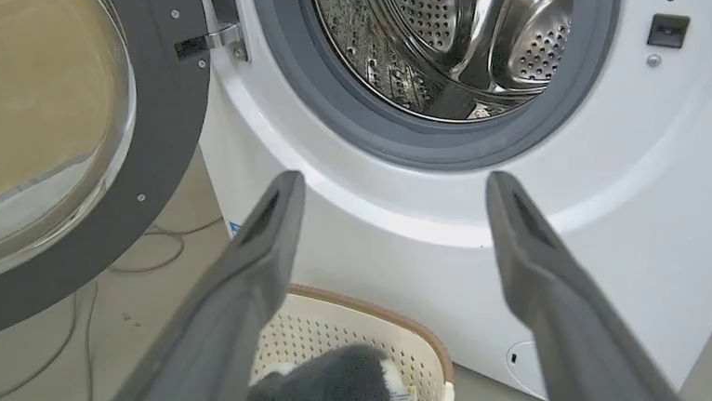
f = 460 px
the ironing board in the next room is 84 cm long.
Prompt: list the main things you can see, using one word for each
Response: washer, door, drum, basket, cloth, cables, floor, gripper

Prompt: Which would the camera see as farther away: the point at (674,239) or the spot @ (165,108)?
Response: The spot @ (165,108).

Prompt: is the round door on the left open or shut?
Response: the round door is swung open.

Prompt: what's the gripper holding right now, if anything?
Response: nothing, it's empty

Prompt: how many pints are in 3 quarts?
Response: 6 pints

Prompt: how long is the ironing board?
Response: 84 cm

